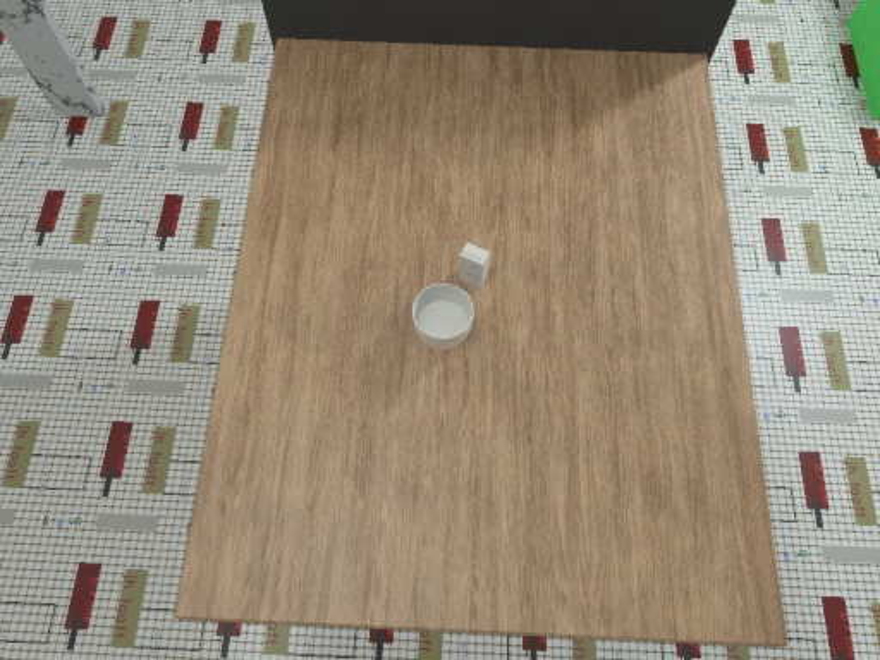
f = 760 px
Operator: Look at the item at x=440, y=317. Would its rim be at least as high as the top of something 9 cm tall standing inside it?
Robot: no
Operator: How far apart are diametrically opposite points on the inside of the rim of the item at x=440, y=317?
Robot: roughly 8 cm
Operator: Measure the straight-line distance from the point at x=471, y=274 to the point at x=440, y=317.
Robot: roughly 7 cm
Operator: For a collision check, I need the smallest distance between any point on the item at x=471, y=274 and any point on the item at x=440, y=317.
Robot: roughly 3 cm
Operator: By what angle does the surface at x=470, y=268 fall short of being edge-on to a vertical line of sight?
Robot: roughly 1 degree
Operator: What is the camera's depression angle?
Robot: roughly 65 degrees
